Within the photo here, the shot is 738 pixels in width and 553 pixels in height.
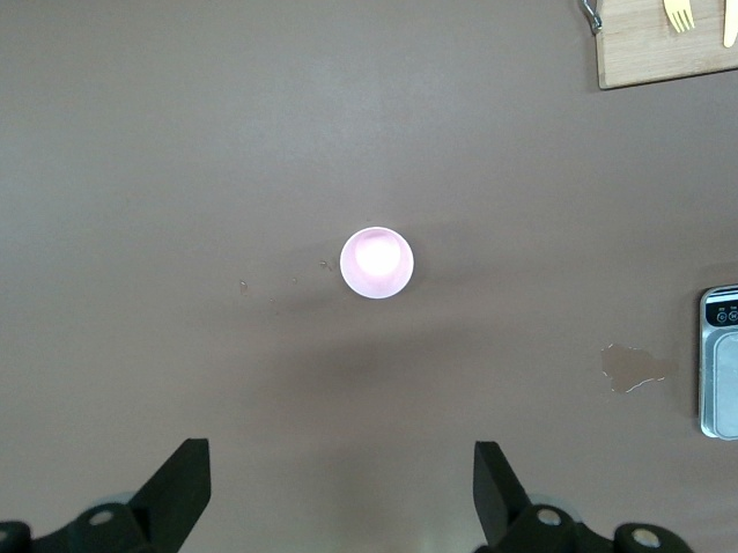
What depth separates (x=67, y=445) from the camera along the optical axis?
23.57 inches

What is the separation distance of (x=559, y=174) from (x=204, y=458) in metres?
0.511

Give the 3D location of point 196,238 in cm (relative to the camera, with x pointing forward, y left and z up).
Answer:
(54.7, 21.1, 4.6)

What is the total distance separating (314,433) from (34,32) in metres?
0.574

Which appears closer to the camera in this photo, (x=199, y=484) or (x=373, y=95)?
(x=199, y=484)

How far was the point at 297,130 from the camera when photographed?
523 millimetres

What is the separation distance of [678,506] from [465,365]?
1.225 feet

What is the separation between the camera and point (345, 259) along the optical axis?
1.747 ft

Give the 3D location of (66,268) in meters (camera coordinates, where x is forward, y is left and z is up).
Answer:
(0.554, 0.375, 0.009)

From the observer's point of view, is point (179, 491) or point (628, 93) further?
point (628, 93)

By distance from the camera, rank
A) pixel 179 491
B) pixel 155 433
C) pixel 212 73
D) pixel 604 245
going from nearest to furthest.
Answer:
pixel 179 491 < pixel 212 73 < pixel 604 245 < pixel 155 433

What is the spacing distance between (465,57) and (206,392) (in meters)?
0.520

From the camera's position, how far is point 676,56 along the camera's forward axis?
0.503 meters

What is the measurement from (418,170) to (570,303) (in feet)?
0.838

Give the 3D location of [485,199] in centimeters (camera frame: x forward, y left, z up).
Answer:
(53.8, -14.0, 9.2)

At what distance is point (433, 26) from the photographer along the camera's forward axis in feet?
1.647

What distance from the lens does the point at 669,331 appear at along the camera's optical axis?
569 millimetres

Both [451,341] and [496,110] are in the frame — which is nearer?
[496,110]

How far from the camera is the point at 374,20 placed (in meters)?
0.501

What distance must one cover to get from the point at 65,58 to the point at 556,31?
21.90 inches

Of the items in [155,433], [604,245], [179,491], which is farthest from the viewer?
[155,433]

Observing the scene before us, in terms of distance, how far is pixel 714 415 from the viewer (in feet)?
1.831

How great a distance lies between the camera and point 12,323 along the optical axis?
0.567 meters
